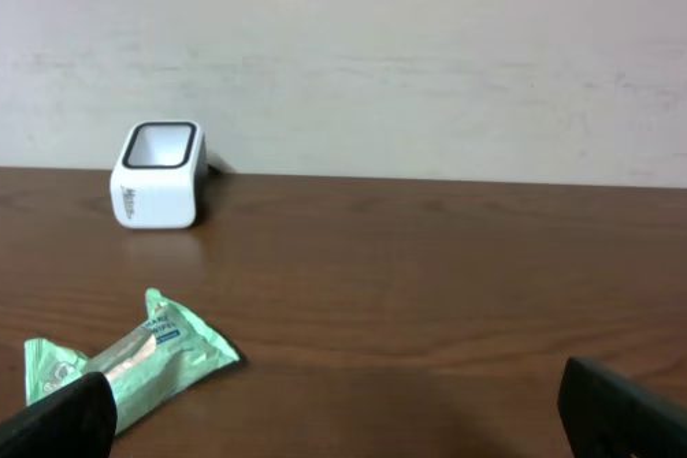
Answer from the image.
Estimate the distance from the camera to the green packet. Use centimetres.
27.5

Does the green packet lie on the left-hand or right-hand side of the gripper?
left

